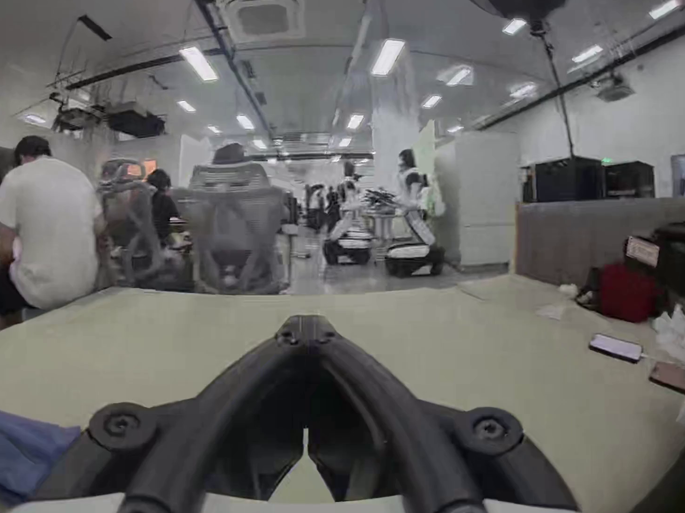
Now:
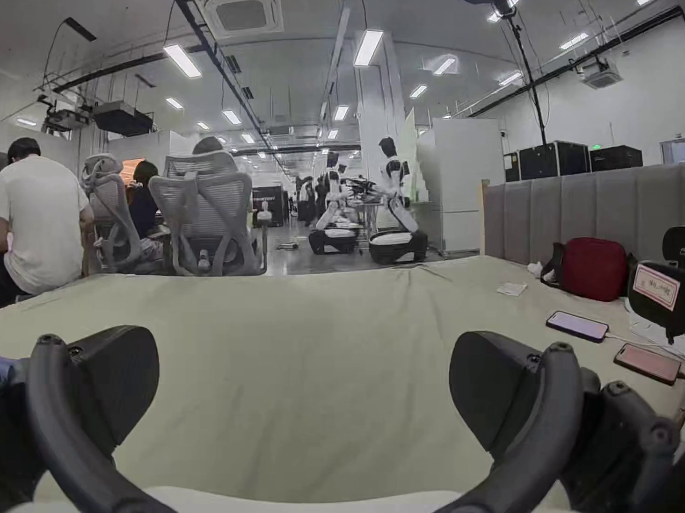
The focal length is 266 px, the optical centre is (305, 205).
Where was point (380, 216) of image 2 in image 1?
[395, 227]
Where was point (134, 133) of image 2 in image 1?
[145, 135]
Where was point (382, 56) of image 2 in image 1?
[400, 66]
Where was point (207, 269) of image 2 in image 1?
[233, 286]
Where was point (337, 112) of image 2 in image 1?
[350, 120]
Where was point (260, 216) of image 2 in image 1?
[288, 230]
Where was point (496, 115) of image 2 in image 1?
[512, 129]
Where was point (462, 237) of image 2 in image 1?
[478, 251]
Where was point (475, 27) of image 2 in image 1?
[493, 39]
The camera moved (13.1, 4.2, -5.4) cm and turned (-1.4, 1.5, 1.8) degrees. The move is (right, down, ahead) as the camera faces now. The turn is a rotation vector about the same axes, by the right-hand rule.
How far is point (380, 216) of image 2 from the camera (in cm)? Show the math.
Same point in image 1: (395, 227)
Lens distortion: small
Corrected for the turn = (395, 227) rotated by (1.4, -1.5, -1.8) degrees = (388, 218)
Parallax in x = 388 - 380 = 8 px, too small to triangulate
Depth ~ 403.8 cm
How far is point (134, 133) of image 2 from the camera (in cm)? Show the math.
Same point in image 1: (145, 135)
Lens distortion: too large to triangulate
Depth ~ 621.2 cm
